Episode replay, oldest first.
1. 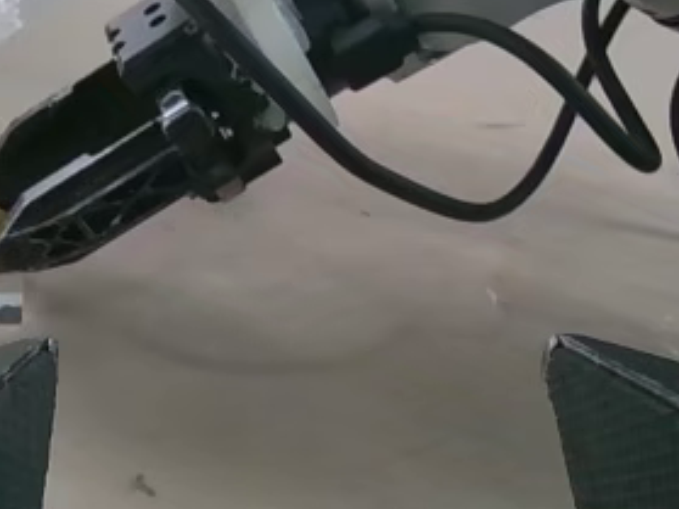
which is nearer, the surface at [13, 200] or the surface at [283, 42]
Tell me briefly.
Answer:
The surface at [283, 42], I think.
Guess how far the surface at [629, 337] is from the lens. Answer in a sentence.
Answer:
It's about 0.343m away.
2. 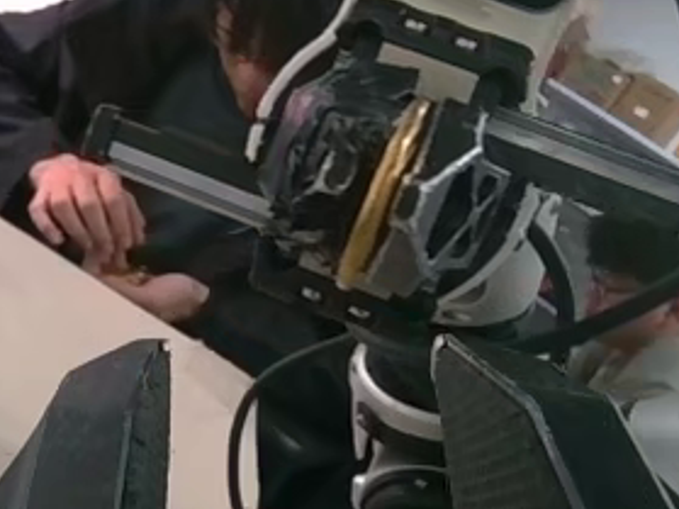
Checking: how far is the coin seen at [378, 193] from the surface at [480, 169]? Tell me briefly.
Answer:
roughly 0.024m
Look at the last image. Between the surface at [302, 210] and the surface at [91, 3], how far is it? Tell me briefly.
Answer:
~0.930m
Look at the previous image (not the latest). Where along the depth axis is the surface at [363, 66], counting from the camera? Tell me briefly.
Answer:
0.283m or so.
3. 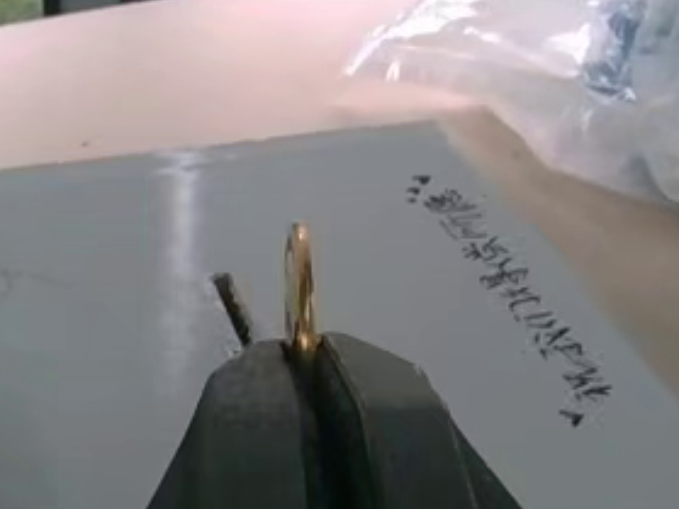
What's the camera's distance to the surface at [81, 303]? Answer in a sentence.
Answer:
It's 0.158m away.
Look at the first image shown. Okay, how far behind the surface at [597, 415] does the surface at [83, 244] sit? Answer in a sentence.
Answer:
The surface at [83, 244] sits 0.179m further back.
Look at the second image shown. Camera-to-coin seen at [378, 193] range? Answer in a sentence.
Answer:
It's about 0.141m away.
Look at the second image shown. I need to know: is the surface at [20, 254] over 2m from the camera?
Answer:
No.
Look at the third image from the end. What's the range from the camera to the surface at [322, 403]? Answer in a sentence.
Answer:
I'd say 0.289m.
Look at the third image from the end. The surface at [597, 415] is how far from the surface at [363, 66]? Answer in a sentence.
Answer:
They're about 0.200m apart.
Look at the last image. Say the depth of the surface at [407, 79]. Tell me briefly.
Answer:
Depth: 0.504m.
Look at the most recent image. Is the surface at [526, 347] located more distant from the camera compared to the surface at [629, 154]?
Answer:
No.
